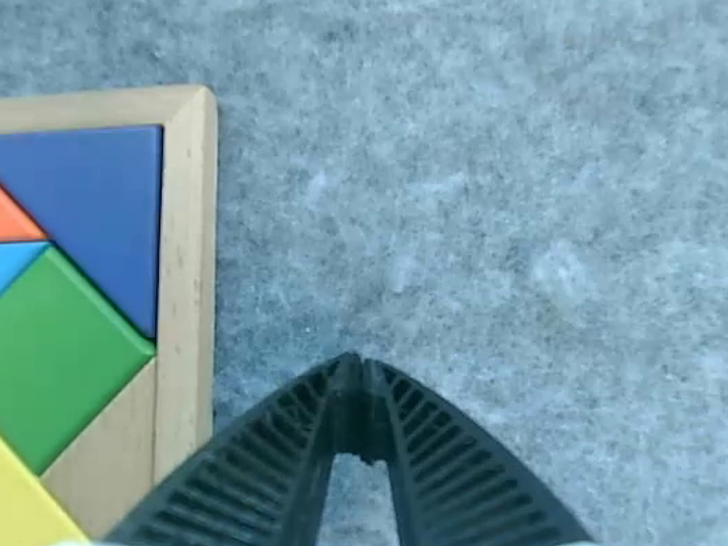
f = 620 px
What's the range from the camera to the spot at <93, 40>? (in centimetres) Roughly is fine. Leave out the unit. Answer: 16
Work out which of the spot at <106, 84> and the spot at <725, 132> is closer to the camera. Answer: spot at <725, 132>
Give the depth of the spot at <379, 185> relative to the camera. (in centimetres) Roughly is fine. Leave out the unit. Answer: 14
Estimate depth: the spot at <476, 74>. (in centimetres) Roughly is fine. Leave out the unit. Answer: 14
